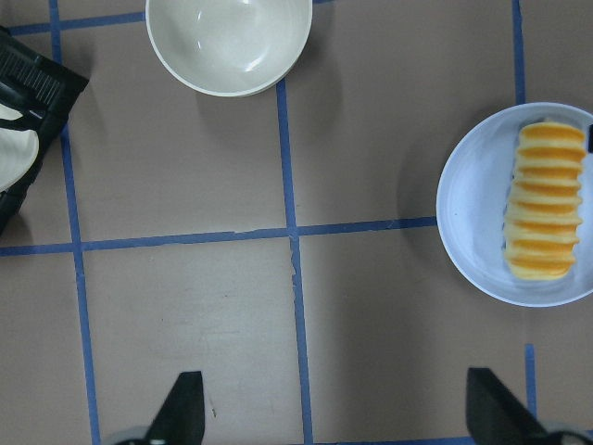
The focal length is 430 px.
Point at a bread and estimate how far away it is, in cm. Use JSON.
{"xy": [542, 220], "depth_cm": 40.0}
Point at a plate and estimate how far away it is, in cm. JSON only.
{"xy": [474, 184], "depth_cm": 44.5}
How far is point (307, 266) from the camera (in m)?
0.46
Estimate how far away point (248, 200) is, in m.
0.46
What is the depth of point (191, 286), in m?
0.47
